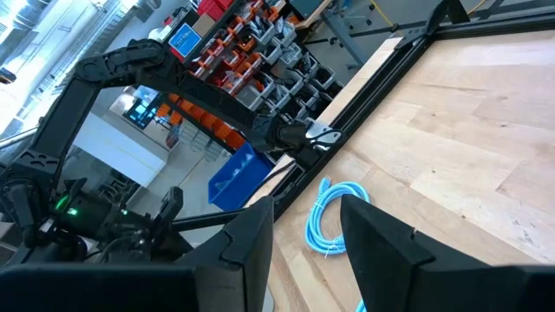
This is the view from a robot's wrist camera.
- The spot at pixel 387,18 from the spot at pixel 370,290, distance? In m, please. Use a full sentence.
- The distance separating the spot at pixel 387,18 and the spot at pixel 370,290 is roughly 3.442 m.
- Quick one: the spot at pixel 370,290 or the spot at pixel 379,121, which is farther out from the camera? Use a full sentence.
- As for the spot at pixel 379,121 and the spot at pixel 370,290, the farther away is the spot at pixel 379,121.
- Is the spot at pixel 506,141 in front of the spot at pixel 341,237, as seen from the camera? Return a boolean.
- true
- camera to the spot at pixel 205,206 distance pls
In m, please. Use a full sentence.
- The spot at pixel 205,206 is at a depth of 3.257 m.
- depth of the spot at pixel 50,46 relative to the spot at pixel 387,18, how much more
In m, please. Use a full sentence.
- Seen from the camera, the spot at pixel 50,46 lies further off than the spot at pixel 387,18 by about 0.516 m.
